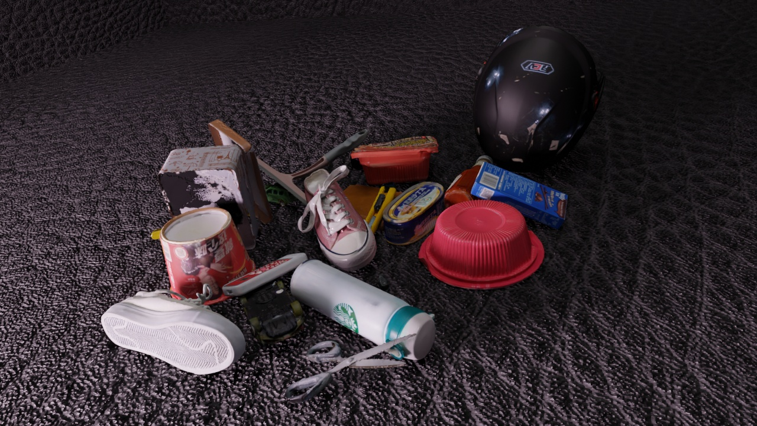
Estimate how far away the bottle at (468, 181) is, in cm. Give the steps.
Opposite edges: (484, 154), (447, 207)
Actual size parallel to the image plane ≈ 12.0 cm
Apparent size = √((484 − 447)² + (207 − 154)²) = 65 px
Focal length ≈ 540 px
Distance from the camera = focal length × actual size ÷ apparent size = 540 × 12.0 ÷ 65 = 99.7 cm
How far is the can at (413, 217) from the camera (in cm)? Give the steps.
Opposite edges: (384, 236), (444, 191)
Actual size parallel to the image plane ≈ 12.9 cm
Apparent size = √((444 − 384)² + (236 − 191)²) = 75 px
Distance from the camera = focal length × actual size ÷ apparent size = 540 × 12.9 ÷ 75 = 92.9 cm
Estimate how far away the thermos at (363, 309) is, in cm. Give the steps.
Opposite edges: (293, 273), (431, 347)
Actual size parallel to the image plane ≈ 20.9 cm
Apparent size = √((431 − 293)² + (347 − 273)²) = 157 px
Distance from the camera = focal length × actual size ÷ apparent size = 540 × 20.9 ÷ 157 = 71.9 cm
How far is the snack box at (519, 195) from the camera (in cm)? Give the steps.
Opposite edges: (476, 177), (565, 213)
Actual size parallel to the image plane ≈ 16.4 cm
Apparent size = √((565 − 476)² + (213 − 177)²) = 96 px
Distance from the camera = focal length × actual size ÷ apparent size = 540 × 16.4 ÷ 96 = 92.2 cm
